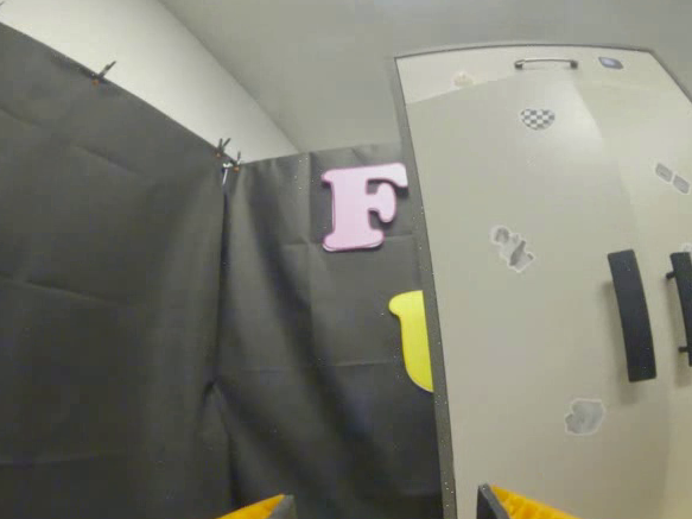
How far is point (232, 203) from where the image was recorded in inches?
50.78

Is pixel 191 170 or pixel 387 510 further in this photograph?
pixel 191 170

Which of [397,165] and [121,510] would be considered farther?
[397,165]

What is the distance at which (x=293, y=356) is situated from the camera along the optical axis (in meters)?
1.029

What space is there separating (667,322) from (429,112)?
19.03 inches

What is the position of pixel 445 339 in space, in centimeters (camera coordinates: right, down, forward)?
(12.2, 11.0, 44.4)

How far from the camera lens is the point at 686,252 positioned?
31.4 centimetres

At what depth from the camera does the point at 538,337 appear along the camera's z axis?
39.1 centimetres

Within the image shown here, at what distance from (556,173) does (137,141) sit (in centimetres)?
110.5

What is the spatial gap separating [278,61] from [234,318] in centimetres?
212.3

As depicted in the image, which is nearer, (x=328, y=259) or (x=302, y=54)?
(x=328, y=259)

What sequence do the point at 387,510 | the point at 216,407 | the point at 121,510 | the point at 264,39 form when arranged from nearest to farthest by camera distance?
the point at 121,510 < the point at 387,510 < the point at 216,407 < the point at 264,39

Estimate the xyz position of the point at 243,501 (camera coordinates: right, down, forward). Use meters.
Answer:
(-0.320, 0.789, 0.870)

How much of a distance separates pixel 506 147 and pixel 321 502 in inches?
41.72

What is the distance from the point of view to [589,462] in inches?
12.34

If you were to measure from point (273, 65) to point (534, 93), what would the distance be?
234.4 cm

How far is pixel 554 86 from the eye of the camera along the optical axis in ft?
1.626

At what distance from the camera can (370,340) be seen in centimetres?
101.8

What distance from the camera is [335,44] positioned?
213.1 cm

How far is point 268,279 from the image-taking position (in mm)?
1149

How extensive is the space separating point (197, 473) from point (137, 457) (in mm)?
202

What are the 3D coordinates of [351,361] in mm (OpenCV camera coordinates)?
(14, 315, 1001)

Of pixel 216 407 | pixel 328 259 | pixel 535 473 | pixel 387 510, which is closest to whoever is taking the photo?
pixel 535 473
